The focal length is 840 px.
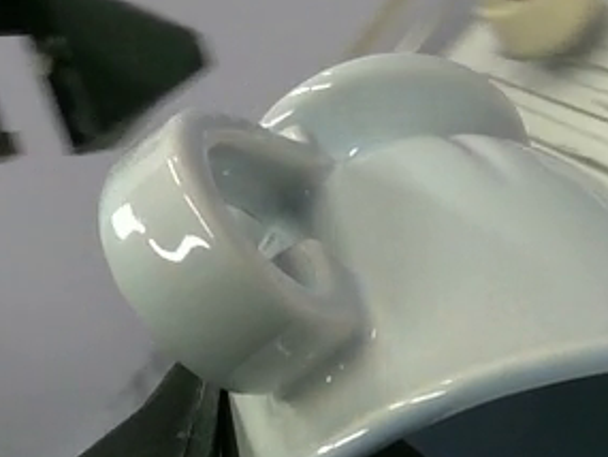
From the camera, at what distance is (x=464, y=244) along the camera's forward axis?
10.4 centimetres

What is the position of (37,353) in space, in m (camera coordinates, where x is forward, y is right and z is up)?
(0.760, -0.246, -0.115)

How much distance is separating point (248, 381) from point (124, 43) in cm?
19.1

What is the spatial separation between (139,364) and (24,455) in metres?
0.15

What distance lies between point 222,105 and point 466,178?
2.041 ft

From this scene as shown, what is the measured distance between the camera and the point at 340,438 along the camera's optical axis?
8.6 cm

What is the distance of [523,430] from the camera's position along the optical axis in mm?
132

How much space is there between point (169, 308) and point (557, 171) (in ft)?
0.20

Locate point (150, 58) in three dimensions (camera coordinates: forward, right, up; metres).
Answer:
(0.257, -0.047, 0.052)

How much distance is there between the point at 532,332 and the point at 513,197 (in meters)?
0.03

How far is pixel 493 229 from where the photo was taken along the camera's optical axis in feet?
0.35

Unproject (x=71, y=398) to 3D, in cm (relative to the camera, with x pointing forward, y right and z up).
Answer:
(79.2, -22.3, -16.2)

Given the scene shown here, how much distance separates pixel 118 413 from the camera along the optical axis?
78.3 centimetres

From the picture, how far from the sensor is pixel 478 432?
0.429ft

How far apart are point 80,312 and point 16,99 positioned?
206 mm

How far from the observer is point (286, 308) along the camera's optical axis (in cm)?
9.1

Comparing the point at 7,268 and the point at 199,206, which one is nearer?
the point at 199,206

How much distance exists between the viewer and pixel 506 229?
106mm

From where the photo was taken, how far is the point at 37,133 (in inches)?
26.71
